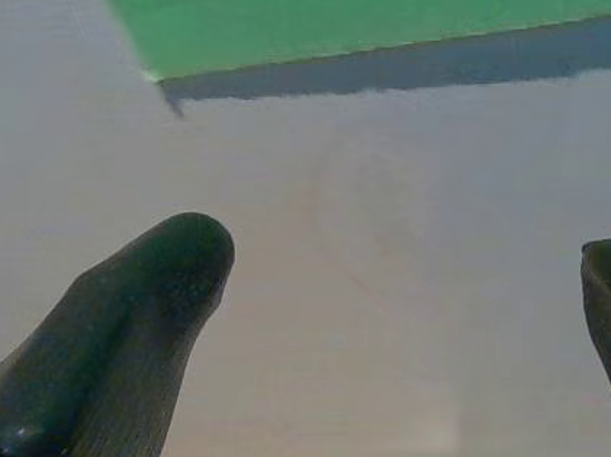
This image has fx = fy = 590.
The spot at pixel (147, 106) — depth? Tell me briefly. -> The estimated depth of the spot at pixel (147, 106) from the camera is 235 mm.
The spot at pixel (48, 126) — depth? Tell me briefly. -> The estimated depth of the spot at pixel (48, 126) from the camera is 248 mm.
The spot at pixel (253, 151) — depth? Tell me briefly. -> The estimated depth of the spot at pixel (253, 151) from the camera is 254 mm.
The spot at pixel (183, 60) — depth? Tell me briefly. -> The estimated depth of the spot at pixel (183, 60) from the camera is 212 mm.
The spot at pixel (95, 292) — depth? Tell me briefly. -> The estimated depth of the spot at pixel (95, 292) from the camera is 75 mm.
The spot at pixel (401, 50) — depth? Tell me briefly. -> The estimated depth of the spot at pixel (401, 50) from the camera is 204 mm.
